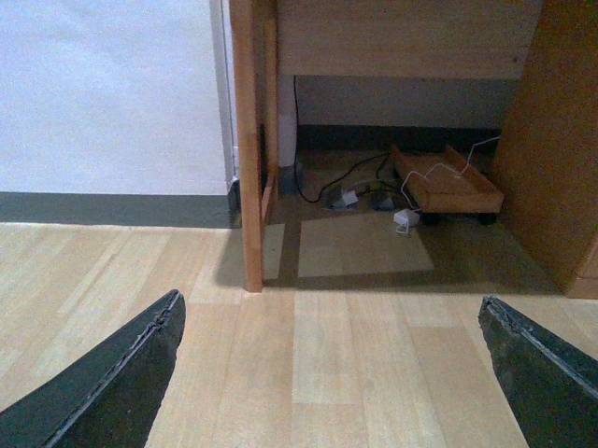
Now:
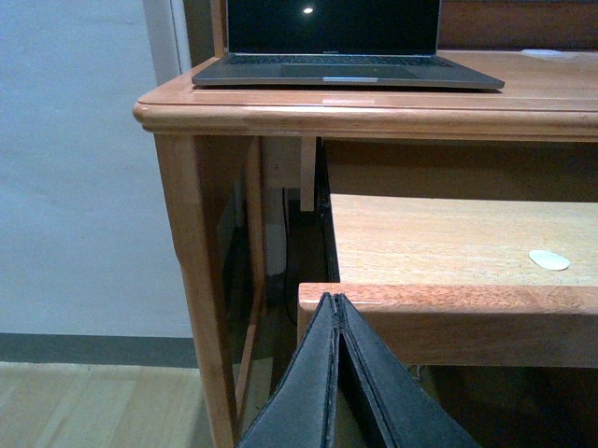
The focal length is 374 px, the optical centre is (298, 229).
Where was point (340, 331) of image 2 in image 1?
on the gripper
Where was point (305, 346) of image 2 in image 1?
on the gripper
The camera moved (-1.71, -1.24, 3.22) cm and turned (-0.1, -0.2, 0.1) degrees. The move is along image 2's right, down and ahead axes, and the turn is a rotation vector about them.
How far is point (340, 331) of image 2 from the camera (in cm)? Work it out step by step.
Match in image 1: it moves with the camera, so can't triangulate
Depth by eye ≈ 8.2 cm
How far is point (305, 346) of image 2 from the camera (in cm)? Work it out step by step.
Match in image 1: it moves with the camera, so can't triangulate
Depth by eye ≈ 7.7 cm
